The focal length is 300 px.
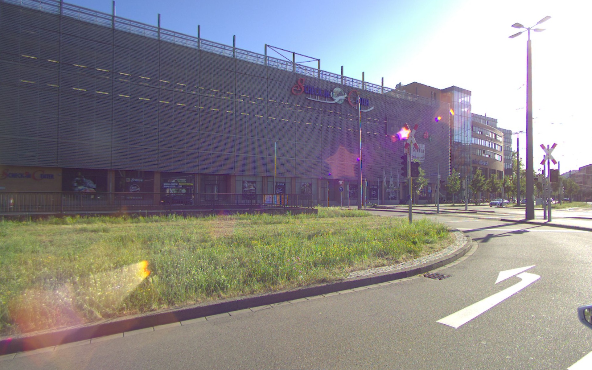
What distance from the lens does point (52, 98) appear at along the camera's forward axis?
35283mm

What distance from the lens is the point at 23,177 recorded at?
3443 centimetres

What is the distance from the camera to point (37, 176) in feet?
115

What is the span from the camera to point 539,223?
623 inches

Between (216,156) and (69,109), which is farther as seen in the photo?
(216,156)

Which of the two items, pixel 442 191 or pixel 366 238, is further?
pixel 442 191

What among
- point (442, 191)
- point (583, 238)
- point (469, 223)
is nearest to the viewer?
point (583, 238)

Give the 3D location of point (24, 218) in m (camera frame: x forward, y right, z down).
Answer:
(13.82, -12.45, 1.35)

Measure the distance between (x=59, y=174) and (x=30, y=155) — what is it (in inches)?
253

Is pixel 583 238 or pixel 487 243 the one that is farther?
pixel 583 238

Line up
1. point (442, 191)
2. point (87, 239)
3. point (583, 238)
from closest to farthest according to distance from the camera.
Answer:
point (87, 239) < point (583, 238) < point (442, 191)

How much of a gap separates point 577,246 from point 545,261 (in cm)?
302

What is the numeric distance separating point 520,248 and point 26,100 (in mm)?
46588

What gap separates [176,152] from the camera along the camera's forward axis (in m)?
42.4

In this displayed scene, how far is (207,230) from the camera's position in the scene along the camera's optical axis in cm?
1095

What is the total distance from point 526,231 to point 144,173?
41.4 meters

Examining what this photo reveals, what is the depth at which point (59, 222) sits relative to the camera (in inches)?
528

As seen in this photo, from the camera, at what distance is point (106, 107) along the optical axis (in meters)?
38.1

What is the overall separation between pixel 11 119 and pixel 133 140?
38.9ft

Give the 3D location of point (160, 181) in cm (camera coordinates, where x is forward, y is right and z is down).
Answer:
(4169, -1895, -71)

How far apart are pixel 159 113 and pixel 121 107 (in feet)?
14.9

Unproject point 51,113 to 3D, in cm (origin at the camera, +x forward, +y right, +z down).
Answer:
(3527, -2863, -830)

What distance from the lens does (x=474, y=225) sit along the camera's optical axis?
14.4m
